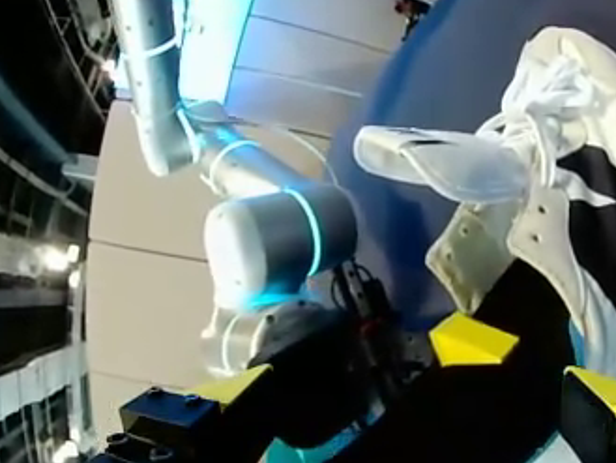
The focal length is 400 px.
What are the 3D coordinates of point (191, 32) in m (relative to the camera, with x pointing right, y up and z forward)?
(-0.656, 0.982, 1.801)

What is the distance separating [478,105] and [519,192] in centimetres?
26.9

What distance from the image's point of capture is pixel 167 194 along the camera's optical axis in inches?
85.98

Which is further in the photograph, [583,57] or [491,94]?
[491,94]

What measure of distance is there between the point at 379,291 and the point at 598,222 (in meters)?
0.142

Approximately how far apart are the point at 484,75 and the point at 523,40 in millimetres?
69

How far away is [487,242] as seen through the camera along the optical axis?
191 millimetres

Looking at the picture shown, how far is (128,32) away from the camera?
505mm

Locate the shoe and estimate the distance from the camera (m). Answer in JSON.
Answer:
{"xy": [611, 195], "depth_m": 0.146}

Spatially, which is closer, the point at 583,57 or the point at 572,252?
the point at 572,252

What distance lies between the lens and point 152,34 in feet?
1.679

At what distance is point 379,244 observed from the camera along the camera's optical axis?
0.616 m

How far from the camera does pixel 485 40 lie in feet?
1.248

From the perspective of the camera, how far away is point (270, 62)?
7.840 ft

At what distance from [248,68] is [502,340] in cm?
247.9

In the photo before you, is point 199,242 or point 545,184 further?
point 199,242

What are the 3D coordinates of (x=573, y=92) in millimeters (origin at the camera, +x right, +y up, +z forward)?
(136, 75, 165)

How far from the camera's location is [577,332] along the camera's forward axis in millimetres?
129
